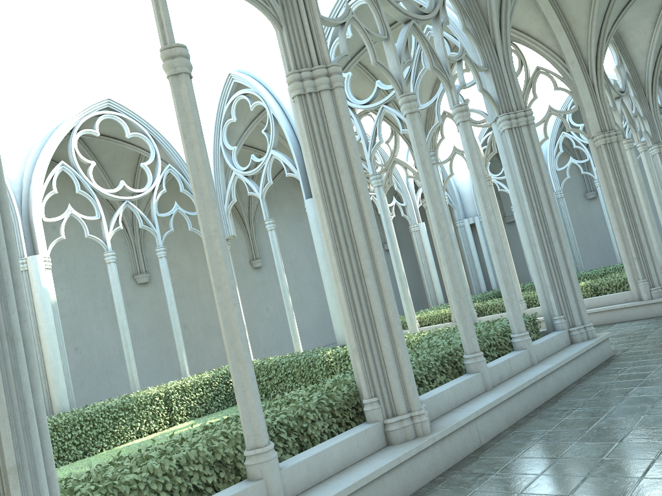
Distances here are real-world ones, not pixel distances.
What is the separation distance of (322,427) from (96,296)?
42.6 ft

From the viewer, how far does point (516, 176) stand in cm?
904

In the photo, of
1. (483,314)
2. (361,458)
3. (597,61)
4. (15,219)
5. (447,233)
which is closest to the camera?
(361,458)

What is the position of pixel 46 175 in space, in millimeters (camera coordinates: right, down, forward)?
(-8170, -2091, 16484)

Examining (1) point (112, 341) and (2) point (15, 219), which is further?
(1) point (112, 341)

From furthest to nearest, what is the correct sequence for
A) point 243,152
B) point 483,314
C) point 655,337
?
1. point 243,152
2. point 483,314
3. point 655,337

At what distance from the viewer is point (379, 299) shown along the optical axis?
216 inches

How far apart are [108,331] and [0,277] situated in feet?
47.1

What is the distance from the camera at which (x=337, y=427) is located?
547 cm

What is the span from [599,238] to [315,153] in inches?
893

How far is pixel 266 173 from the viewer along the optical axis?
13351mm

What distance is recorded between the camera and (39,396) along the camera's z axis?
3352 millimetres

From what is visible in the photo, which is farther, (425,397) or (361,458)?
(425,397)

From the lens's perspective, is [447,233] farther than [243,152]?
No

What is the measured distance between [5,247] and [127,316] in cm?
1460

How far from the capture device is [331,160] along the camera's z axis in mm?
5645

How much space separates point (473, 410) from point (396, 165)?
17.6m

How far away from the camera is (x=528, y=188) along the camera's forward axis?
29.4ft

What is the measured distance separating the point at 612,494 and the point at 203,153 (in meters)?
3.92

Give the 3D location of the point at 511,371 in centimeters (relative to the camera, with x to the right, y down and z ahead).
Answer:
(226, 155, 720)

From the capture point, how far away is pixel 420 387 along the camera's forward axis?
650 cm

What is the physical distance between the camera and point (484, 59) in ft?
30.1

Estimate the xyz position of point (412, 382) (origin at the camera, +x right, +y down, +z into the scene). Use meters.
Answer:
(0.77, 1.27, 5.41)
